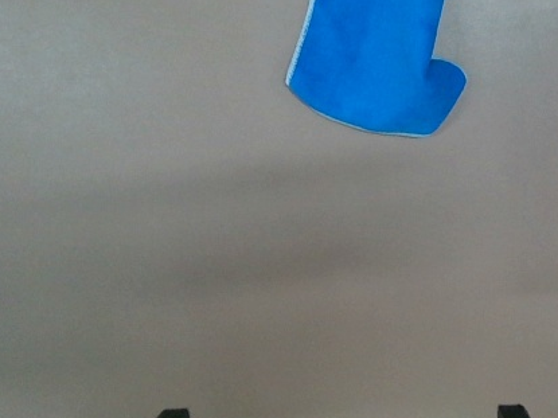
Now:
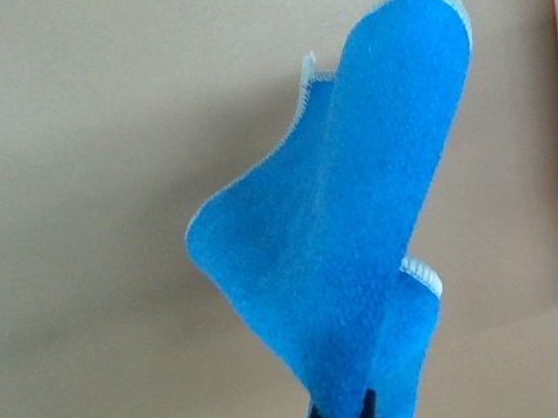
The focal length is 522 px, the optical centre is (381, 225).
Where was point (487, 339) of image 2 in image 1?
[530, 304]
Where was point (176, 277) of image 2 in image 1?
[302, 199]
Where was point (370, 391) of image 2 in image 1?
on the gripper
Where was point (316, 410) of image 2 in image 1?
on the gripper
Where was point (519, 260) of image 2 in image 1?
out of view
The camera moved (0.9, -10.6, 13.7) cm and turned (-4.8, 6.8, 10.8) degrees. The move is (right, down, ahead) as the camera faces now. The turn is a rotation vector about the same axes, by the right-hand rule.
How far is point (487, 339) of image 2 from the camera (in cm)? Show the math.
In image 1: (530, 304)
Lens distortion: small
With the camera's turn undone = (530, 304) rotated by (4.8, -6.8, -10.8) degrees = (472, 236)
Parallax in y = 236 - 339 = -103 px
Pixels from centre = 236 - 225 = 11 px
Depth = (focal length · move down - pixels from centre · move ahead) / parallax = (522 · (-10.6) - 11 · 13.7) / (-103) = (-5533.2 - 150.7) / (-103) = -5683.9 / (-103) = 55.2 cm
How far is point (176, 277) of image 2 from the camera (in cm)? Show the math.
In image 1: (302, 199)
Lens distortion: small
With the camera's turn undone = (302, 199) rotated by (4.8, -6.8, -10.8) degrees = (229, 176)
Parallax in y = 176 - 277 = -101 px
Pixels from centre = 176 - 225 = -49 px
Depth = (focal length · move down - pixels from centre · move ahead) / parallax = (522 · (-10.6) - (-49) · 13.7) / (-101) = (-5533.2 - (-671.3)) / (-101) = -4861.9 / (-101) = 48.1 cm
